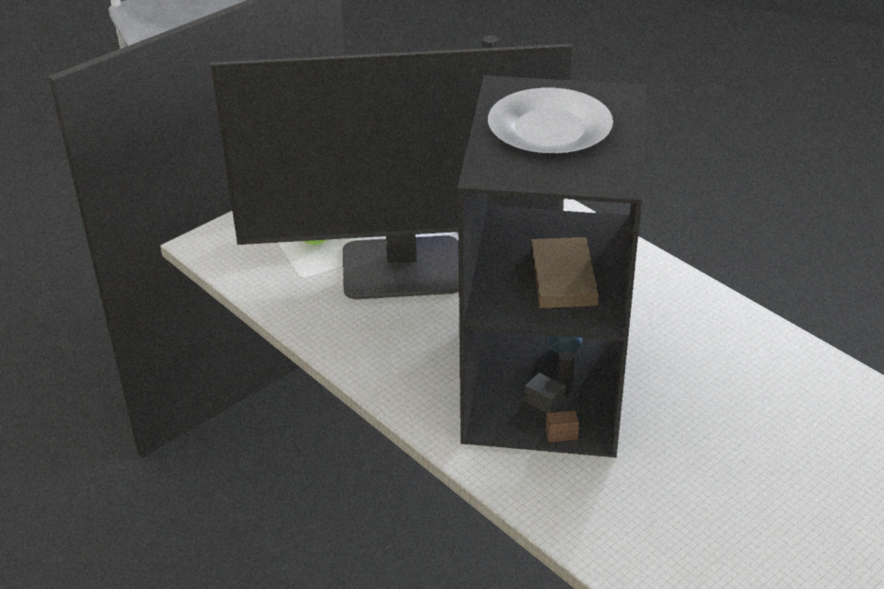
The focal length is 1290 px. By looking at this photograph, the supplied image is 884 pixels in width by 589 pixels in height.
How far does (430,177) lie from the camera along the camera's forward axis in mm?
2256

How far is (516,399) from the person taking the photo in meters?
2.098

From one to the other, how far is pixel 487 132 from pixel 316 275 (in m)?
0.649

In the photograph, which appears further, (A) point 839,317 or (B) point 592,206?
(B) point 592,206

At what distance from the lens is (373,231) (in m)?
2.320

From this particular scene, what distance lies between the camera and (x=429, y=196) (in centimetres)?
228.1

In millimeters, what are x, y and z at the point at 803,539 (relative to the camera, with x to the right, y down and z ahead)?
(526, 357, 1870)

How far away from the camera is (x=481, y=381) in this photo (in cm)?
213.4

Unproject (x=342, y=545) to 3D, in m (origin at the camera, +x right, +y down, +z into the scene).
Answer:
(-0.226, 0.567, 2.906)

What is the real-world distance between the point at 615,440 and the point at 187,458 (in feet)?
4.784

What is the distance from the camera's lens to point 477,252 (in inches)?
78.66

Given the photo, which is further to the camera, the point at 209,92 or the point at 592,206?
the point at 592,206

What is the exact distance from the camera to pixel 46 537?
293.9 cm

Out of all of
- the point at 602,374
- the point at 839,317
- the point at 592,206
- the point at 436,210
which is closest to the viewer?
the point at 602,374

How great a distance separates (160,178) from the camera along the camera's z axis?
2763 millimetres

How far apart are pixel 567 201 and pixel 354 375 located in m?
0.640

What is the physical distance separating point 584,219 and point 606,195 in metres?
0.370

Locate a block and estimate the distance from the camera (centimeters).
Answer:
(544, 393), 205.6 centimeters

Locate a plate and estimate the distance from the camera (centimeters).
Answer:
[550, 120], 184.8 centimeters
